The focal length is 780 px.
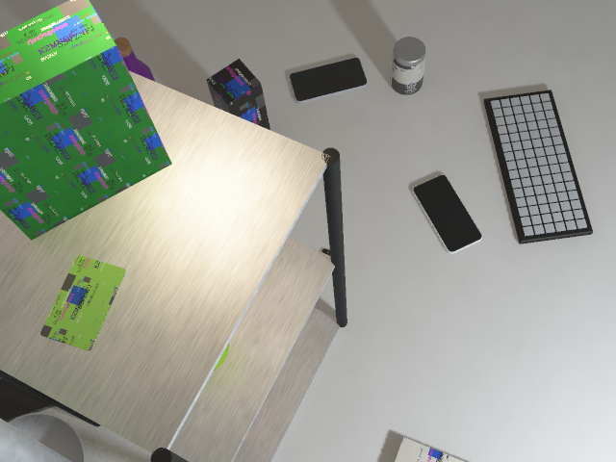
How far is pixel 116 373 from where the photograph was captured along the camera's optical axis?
720 mm

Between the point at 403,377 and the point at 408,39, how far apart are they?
2.022 ft

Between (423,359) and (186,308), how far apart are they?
0.67 metres

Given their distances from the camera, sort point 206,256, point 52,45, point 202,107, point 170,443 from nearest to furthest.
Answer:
point 52,45, point 170,443, point 206,256, point 202,107

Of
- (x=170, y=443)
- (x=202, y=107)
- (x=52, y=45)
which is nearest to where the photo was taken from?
(x=52, y=45)

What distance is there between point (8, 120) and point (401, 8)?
1138 millimetres

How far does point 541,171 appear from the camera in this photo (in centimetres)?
142.2

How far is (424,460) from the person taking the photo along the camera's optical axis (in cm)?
123.2

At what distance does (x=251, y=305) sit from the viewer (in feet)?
3.45

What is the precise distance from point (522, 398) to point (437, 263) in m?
0.27

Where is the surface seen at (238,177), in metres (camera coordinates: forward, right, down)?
(0.793, -0.071, -0.055)

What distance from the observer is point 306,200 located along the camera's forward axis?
78.2 cm

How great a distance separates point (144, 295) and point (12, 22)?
1.14 metres

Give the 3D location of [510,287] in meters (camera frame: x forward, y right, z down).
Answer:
(1.357, 0.354, 0.098)

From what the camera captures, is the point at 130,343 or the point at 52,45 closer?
the point at 52,45

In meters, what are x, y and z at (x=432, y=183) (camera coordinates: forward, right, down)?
(1.435, 0.230, -0.088)

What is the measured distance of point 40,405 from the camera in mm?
1316

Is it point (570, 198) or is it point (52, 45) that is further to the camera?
point (570, 198)

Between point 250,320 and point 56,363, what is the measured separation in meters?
0.35

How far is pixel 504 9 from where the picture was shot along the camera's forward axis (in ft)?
5.21

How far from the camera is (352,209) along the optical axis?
143.4 centimetres

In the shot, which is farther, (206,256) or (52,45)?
(206,256)

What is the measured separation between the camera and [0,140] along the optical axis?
2.083 feet
